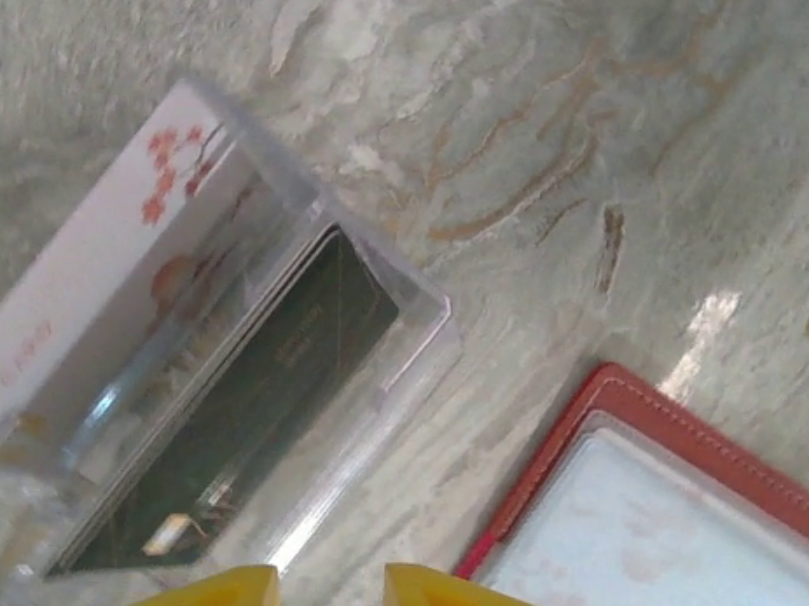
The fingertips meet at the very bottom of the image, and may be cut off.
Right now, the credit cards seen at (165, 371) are 10.4cm from the gripper tips.
